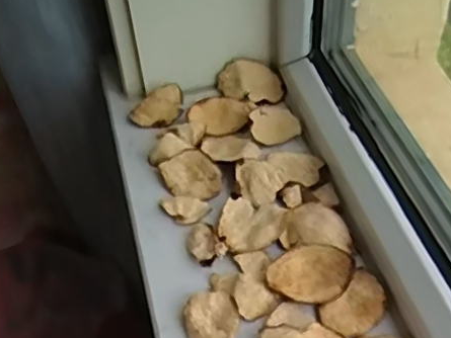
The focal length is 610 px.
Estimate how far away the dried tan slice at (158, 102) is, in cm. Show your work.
Edge pixels: (178, 85), (137, 126)
Real size ≈ 5.2 cm
Size in pixels = √((178 − 137)² + (126 − 85)²) = 58 px
Depth = focal length × real size ÷ size in pixels = 610 × 5.2 ÷ 58 = 54.7 cm
